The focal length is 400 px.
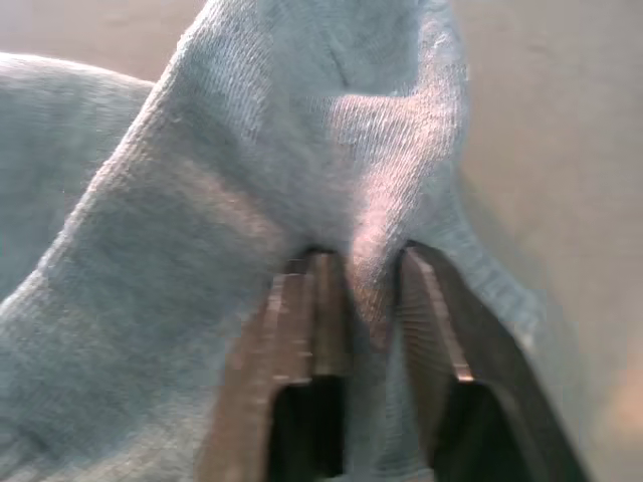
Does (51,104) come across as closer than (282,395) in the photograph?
No

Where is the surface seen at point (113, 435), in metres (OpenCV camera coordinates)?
(-0.043, 0.040, 0.080)

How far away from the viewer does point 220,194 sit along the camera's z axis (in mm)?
87

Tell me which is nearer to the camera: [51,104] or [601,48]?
[51,104]

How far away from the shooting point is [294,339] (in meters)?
0.065

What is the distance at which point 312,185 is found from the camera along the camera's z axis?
0.095 m

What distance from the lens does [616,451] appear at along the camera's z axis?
0.103 metres

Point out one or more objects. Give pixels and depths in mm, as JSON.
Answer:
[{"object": "sock fabric", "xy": [252, 152], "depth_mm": 89}]

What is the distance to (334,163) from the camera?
0.320 feet

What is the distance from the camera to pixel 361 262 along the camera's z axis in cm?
8.9

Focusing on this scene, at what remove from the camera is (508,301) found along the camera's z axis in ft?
0.330

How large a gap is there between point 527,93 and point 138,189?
4.93 inches

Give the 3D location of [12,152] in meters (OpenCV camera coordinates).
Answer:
(-0.069, -0.020, 0.087)

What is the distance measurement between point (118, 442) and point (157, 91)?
0.237ft

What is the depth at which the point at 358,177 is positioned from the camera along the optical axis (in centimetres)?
9.7

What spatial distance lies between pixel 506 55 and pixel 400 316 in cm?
10.5

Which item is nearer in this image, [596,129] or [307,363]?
[307,363]

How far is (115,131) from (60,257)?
32mm
